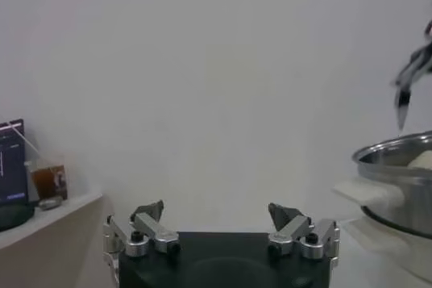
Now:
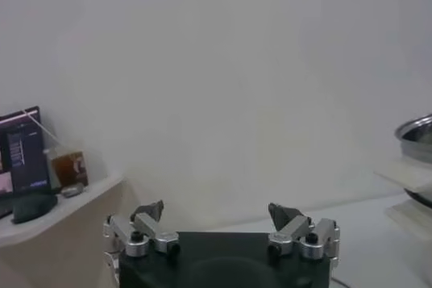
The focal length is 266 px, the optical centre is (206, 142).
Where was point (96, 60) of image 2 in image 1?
[84, 78]
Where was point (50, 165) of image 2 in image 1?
[29, 178]
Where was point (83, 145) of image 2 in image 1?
[64, 161]
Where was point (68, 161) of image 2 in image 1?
[48, 174]
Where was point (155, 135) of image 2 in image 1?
[137, 152]
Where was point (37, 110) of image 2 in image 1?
[21, 123]
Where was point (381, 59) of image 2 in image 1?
[348, 90]
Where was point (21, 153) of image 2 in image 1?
[0, 165]
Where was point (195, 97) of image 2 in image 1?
[178, 117]
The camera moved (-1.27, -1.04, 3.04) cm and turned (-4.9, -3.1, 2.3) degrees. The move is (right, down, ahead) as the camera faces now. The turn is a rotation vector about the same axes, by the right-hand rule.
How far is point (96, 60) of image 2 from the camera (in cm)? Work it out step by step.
Same point in image 1: (84, 78)
Lens distortion: small
With the camera's turn undone = (84, 78) rotated by (4.9, 3.1, -2.3) degrees = (95, 60)
Shift in x = 95 - 96 = -1 px, too small to triangulate
Estimated depth ~ 74.3 cm
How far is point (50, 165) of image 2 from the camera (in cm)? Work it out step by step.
Same point in image 1: (29, 178)
Lens distortion: small
With the camera's turn undone = (29, 178) rotated by (4.9, 3.1, -2.3) degrees = (52, 161)
Shift in y = 161 - 165 = -4 px, too small to triangulate
Estimated depth ~ 75.3 cm
